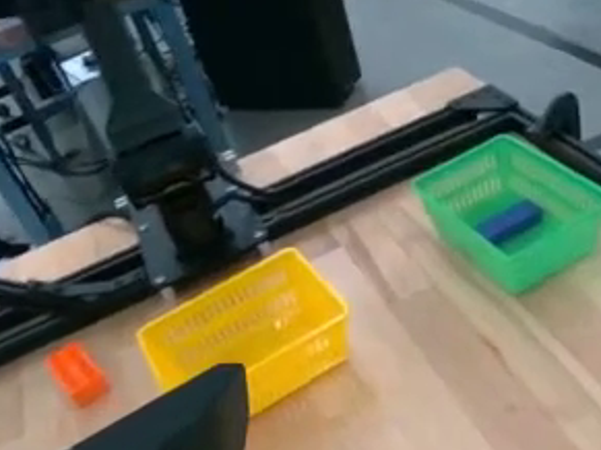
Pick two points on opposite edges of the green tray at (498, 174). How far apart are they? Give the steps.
True size ~ 11.9 cm
Edge pixels: (469, 258), (551, 159)
Size in pixels = sqrt((551 - 469)**2 + (258 - 159)**2) = 129 px
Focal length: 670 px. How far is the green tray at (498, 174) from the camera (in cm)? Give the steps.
Depth = focal length * true size / size in pixels = 670 * 11.9 / 129 = 61.8 cm
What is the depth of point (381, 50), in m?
3.128
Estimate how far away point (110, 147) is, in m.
0.606
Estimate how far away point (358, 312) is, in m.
0.597
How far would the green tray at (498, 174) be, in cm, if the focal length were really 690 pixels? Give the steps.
Depth = focal length * true size / size in pixels = 690 * 11.9 / 129 = 63.7 cm
